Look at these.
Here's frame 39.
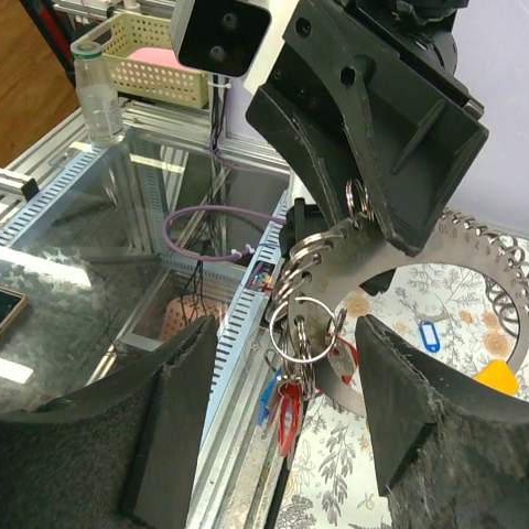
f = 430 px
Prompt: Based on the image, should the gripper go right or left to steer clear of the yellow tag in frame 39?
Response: left

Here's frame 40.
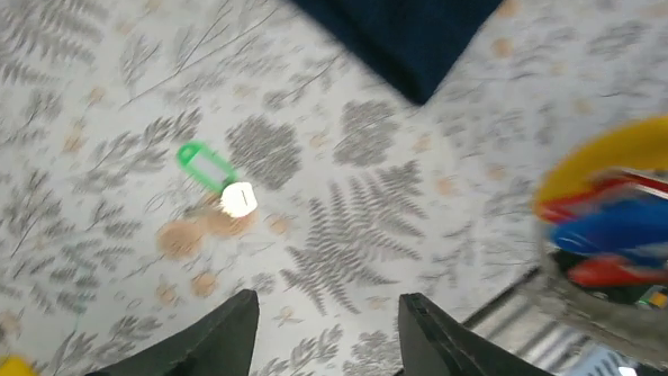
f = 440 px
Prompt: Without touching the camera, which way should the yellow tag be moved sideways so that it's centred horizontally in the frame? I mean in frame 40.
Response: right

